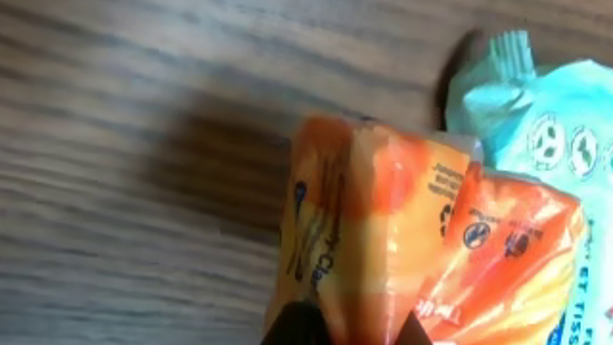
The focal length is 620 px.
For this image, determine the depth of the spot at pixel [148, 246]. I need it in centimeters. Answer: 14.7
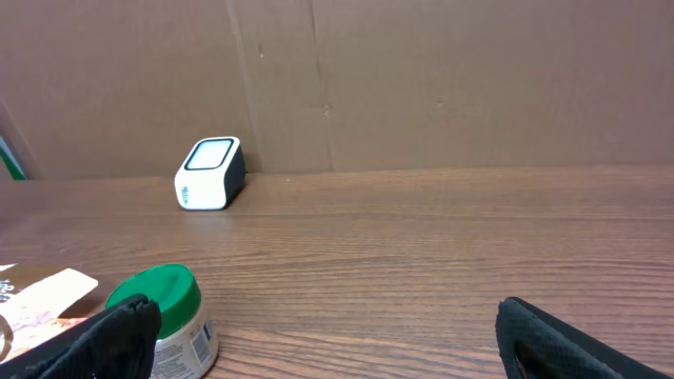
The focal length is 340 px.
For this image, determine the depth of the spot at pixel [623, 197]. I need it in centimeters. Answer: 45.1
